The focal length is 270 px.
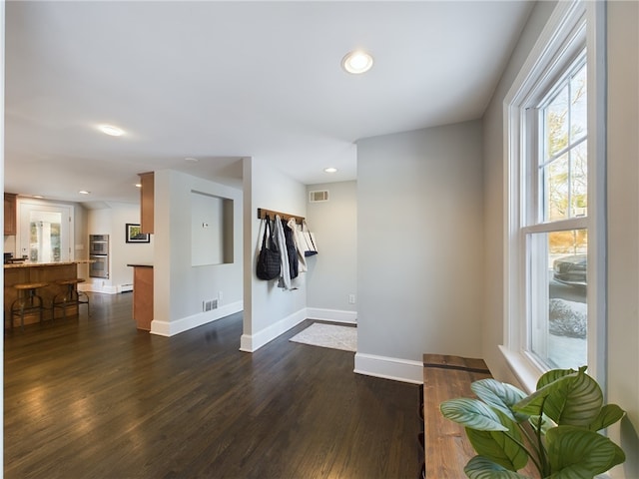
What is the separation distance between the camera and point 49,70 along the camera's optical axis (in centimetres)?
151

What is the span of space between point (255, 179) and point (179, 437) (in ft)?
8.08

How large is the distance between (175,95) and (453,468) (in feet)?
8.14

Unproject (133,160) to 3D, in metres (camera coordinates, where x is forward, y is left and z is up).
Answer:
(3.21, 2.24, 0.95)

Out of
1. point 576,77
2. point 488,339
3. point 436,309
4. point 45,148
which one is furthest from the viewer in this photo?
point 45,148

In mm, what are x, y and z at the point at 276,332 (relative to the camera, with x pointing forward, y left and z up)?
(3566, 581, -1249)

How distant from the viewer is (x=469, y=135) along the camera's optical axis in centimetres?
220

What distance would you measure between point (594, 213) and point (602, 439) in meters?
0.55

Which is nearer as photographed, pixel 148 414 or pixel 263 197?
pixel 148 414

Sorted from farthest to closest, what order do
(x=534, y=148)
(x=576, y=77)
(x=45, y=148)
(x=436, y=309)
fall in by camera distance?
(x=45, y=148) → (x=436, y=309) → (x=534, y=148) → (x=576, y=77)

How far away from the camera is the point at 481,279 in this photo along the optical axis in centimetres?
217

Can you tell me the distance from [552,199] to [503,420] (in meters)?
1.03

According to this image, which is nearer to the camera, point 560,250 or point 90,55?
point 560,250

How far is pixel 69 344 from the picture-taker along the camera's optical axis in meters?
3.28

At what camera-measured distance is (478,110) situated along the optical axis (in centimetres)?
201

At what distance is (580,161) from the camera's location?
3.25 feet

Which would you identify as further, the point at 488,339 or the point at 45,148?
the point at 45,148

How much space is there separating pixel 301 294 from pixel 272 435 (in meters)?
2.59

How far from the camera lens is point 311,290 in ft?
14.6

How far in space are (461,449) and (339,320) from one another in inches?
125

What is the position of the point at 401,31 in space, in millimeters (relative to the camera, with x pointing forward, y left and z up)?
(1256, -388, 981)

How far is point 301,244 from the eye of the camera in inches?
153

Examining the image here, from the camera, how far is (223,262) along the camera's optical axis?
196 inches
